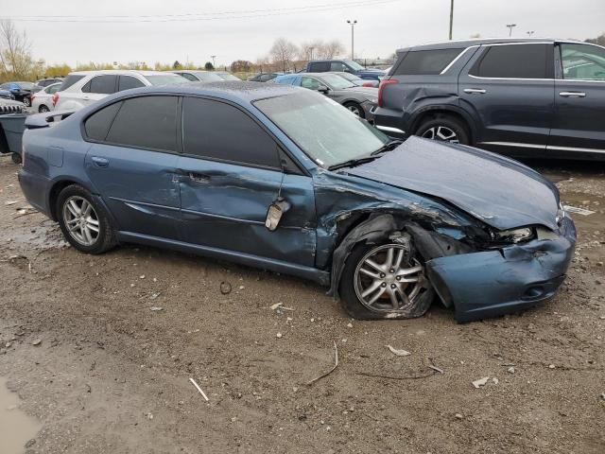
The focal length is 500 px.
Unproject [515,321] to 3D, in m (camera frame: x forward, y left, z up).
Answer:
(3.35, -1.43, -0.63)

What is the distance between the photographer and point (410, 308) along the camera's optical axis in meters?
3.42

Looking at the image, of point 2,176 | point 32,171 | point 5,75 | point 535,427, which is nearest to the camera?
point 535,427

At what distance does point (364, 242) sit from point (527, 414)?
1374 millimetres

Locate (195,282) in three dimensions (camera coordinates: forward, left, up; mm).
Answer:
(4215, 907, -467)

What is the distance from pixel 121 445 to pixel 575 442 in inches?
87.0

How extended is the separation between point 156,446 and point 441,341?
1.80 m

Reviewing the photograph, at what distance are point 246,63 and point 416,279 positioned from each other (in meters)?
71.0

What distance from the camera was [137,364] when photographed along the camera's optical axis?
3.16 metres

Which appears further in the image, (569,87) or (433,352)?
(569,87)

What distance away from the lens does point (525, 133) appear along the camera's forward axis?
6.67 m

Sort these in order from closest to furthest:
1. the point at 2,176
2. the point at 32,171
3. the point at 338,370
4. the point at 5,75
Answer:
the point at 338,370 < the point at 32,171 < the point at 2,176 < the point at 5,75

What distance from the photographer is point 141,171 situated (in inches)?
163

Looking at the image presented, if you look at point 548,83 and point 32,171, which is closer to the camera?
point 32,171

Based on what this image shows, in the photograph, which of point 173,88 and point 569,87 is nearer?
point 173,88

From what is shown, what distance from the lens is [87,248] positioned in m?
4.75

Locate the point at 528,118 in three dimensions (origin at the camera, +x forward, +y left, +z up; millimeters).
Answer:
(6648, -3017, 1443)

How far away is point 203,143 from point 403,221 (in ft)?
5.57

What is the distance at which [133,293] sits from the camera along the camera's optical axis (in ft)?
13.5

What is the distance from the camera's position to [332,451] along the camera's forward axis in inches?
94.3

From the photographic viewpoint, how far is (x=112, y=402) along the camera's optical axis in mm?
2820

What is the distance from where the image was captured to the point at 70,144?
180 inches

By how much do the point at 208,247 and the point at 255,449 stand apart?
1916 millimetres
